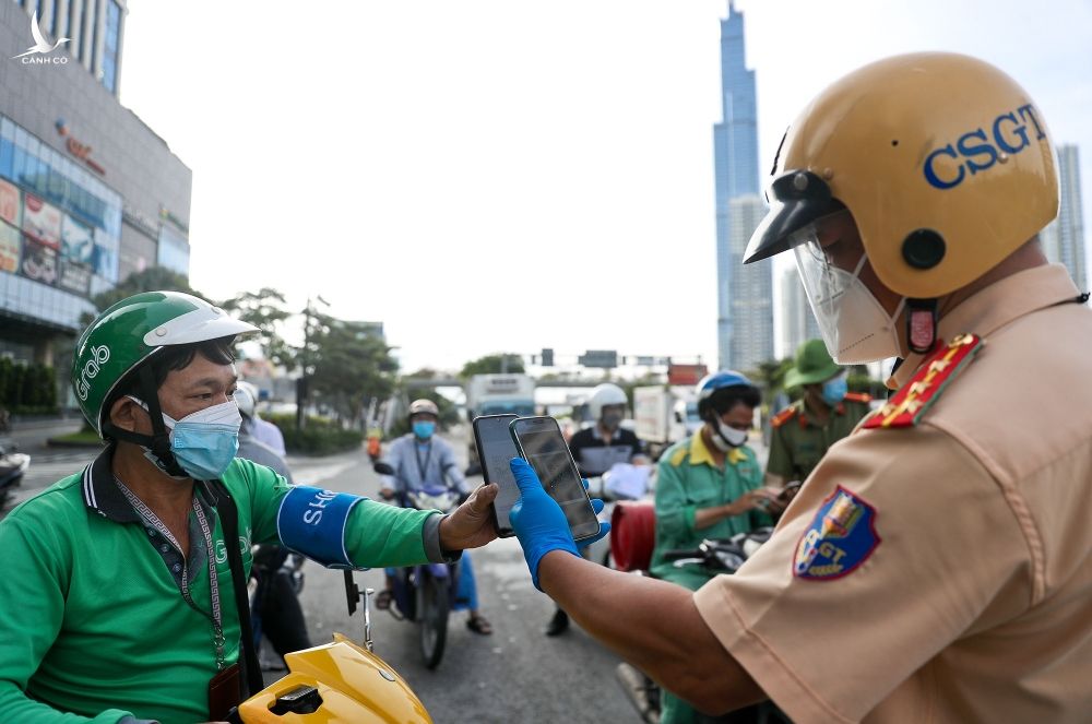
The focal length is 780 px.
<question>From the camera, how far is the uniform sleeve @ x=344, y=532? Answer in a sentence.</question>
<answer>Relative to the camera, the uniform sleeve @ x=344, y=532 sits at a depth of 1.32m.</answer>
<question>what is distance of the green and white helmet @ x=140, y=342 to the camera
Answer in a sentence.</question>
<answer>From the viewpoint of this photo, the green and white helmet @ x=140, y=342 is 1.22m away.</answer>
